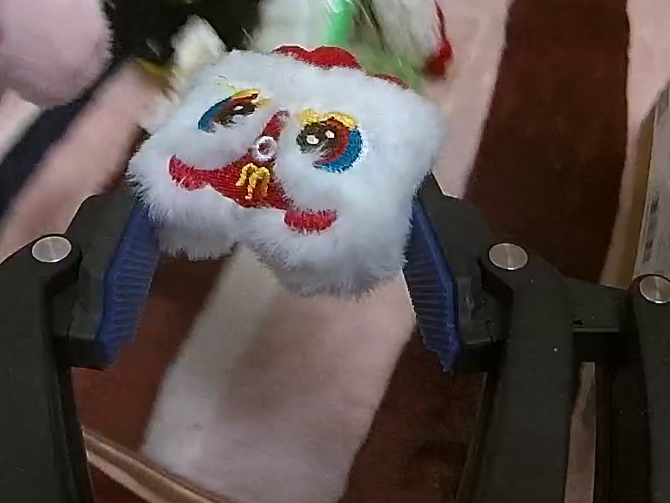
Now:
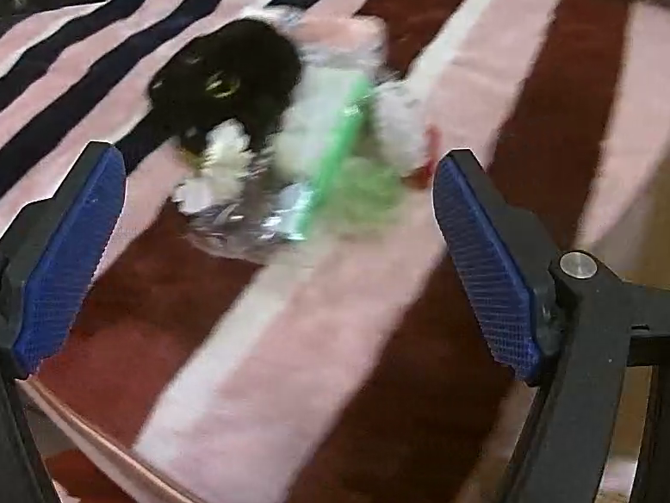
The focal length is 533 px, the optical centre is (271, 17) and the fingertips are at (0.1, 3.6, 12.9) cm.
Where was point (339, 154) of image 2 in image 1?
[337, 43]
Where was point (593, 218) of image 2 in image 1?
[641, 84]
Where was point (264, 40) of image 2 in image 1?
out of view
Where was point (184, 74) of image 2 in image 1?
out of view
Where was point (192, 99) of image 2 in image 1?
[151, 7]
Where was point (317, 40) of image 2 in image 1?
out of view
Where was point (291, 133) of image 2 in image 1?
[274, 26]
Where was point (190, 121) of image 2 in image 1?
[151, 31]
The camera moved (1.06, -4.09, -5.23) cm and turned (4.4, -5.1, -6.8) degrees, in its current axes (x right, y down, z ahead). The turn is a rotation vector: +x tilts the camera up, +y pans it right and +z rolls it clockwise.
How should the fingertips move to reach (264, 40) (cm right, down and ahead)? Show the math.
Same point in image 1: out of view, so can't triangulate
Depth ≈ 34.0 cm
Right of the camera = (x - centre x) * depth / focal length = (264 - 271) * 34.0 / 533 = -0.4 cm
Down from the camera = (y - centre y) * depth / focal length = (40 - 17) * 34.0 / 533 = 1.5 cm
Offset = (right, down, depth) - fingertips = (-0.4, 1.5, 34.0) - (0.1, 3.6, 12.9) = (-0.5, -2.1, 21.1) cm
Between the fingers? no
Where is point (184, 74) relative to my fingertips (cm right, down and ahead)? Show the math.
Same point in image 1: out of view, so can't triangulate
Depth ≈ 33.5 cm
Right of the camera = (x - centre x) * depth / focal length = (184 - 271) * 33.5 / 533 = -5.5 cm
Down from the camera = (y - centre y) * depth / focal length = (74 - 17) * 33.5 / 533 = 3.6 cm
Offset = (right, down, depth) - fingertips = (-5.5, 3.6, 33.5) - (0.1, 3.6, 12.9) = (-5.6, 0.0, 20.6) cm
Between the fingers? no
